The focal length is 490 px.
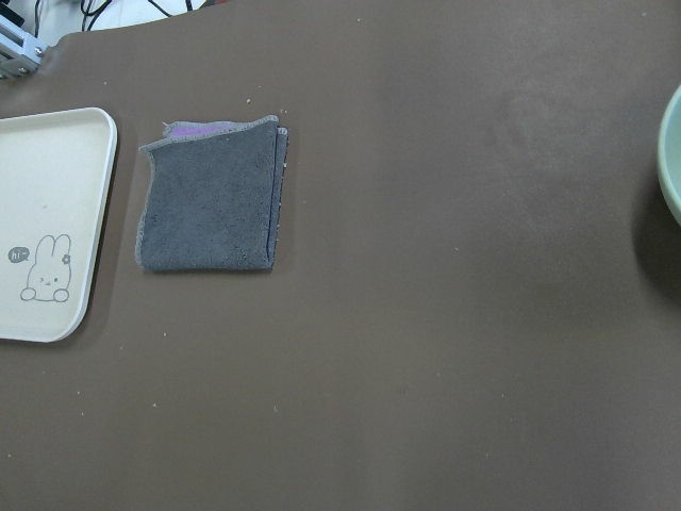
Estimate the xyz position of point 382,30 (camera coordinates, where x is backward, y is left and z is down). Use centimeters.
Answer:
(-39.6, -3.3, -18.0)

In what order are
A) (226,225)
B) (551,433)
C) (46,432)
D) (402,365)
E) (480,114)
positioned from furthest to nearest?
(46,432) > (226,225) > (480,114) > (402,365) > (551,433)

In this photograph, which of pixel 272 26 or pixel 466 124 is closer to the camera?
pixel 466 124

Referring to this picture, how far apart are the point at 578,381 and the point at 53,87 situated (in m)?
0.56

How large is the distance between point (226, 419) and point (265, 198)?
16.9 centimetres

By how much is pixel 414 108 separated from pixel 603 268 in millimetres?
174

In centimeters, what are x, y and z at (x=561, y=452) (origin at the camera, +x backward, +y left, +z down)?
(-28.9, -12.9, 11.7)

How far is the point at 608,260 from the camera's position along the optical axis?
0.995ft

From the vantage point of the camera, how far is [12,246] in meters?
0.48

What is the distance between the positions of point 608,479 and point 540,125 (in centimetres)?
22.4

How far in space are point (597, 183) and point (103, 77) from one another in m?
0.46

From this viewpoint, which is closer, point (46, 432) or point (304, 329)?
point (304, 329)

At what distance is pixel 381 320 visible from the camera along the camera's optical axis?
342 mm

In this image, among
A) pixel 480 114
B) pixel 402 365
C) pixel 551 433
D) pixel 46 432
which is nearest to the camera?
pixel 551 433

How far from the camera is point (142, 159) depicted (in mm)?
451

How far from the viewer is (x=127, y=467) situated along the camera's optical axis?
0.38 metres

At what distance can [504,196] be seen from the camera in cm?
33.4

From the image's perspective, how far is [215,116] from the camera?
433 millimetres

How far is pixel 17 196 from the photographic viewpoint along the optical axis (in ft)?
1.61

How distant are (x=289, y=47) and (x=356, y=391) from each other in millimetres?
290

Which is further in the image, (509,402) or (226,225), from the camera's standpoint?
(226,225)

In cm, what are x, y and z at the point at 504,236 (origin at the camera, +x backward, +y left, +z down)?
(-32.7, -10.8, -1.1)

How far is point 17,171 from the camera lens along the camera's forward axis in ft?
1.64
